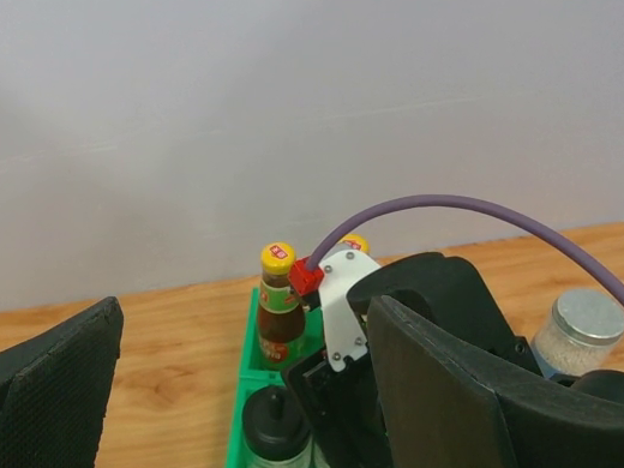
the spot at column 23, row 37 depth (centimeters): 43.6
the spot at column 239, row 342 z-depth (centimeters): 63.9
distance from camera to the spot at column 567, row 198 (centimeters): 75.2
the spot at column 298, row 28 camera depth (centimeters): 49.7
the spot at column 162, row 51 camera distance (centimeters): 47.8
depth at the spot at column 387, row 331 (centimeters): 13.5
